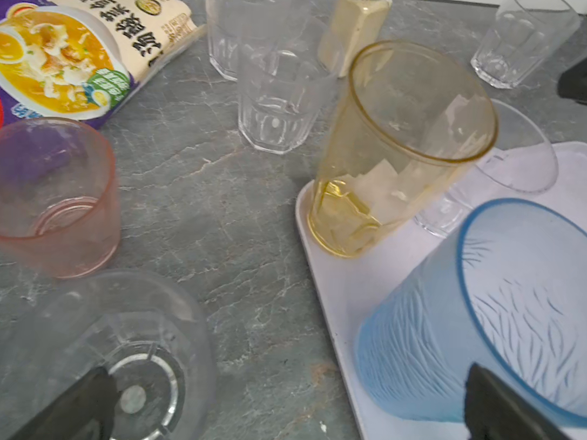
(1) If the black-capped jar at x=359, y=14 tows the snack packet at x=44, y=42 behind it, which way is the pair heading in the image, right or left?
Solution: right
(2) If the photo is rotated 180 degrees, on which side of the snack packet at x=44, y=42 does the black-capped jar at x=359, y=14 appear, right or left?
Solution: left
